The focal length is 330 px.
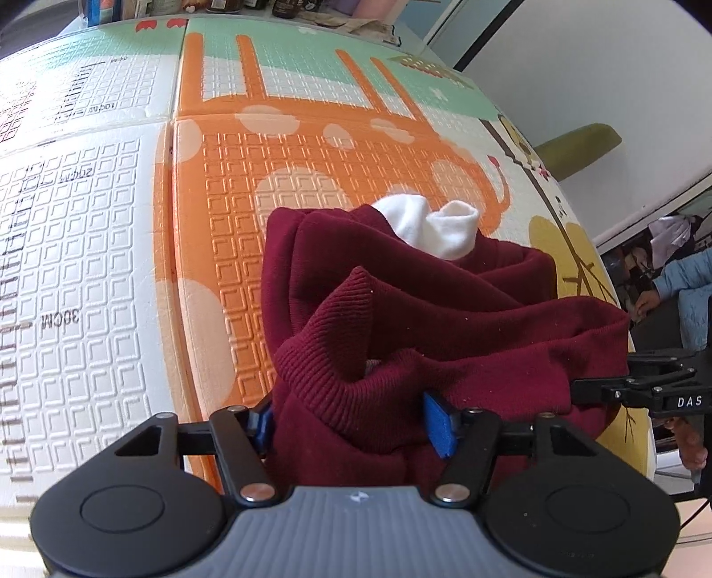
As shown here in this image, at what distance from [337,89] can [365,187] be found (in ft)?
0.58

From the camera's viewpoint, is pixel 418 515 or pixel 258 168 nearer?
pixel 418 515

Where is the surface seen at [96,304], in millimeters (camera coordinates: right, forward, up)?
(-149, 147, 5)

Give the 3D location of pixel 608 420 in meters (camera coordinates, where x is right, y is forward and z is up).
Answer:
(0.185, 0.184, -0.078)

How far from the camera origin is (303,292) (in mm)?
137

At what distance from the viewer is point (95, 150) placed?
6.90 inches

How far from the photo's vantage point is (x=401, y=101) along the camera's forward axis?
37.9cm

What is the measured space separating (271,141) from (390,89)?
0.25m

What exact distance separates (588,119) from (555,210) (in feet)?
4.20

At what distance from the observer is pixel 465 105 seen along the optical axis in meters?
0.48

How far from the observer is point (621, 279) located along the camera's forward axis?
2.00 meters

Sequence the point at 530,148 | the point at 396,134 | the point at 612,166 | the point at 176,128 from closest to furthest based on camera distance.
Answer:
the point at 176,128
the point at 396,134
the point at 530,148
the point at 612,166

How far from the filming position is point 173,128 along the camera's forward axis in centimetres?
21.1

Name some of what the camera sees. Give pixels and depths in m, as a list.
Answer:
- play mat [111,249]: 0.161 m

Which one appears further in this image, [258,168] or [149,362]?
[258,168]

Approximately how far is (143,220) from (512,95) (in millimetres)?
1859

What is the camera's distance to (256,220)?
0.21 meters

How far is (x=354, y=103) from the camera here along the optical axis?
0.33 metres
